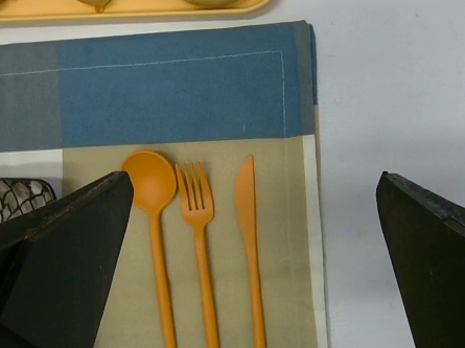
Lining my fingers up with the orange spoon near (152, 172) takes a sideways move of 7.1 centimeters to the left.
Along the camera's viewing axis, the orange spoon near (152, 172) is 29.0 centimeters out.
